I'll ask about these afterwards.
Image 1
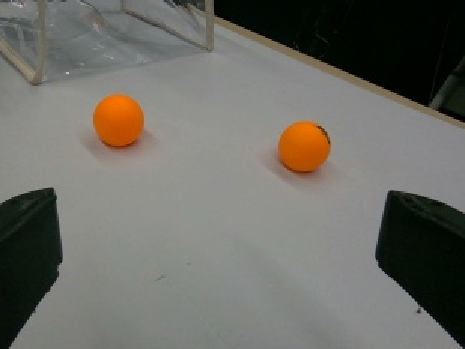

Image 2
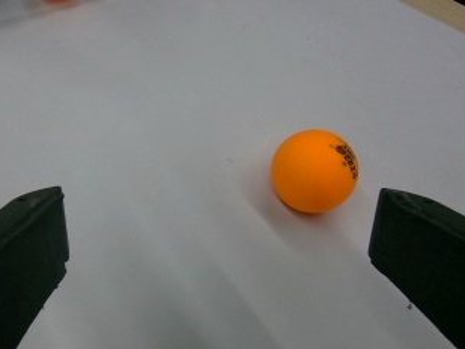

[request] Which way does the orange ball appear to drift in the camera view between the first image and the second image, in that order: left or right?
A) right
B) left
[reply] A
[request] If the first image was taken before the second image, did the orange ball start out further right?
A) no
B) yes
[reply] A
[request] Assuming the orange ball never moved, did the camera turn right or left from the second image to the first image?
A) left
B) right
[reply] B
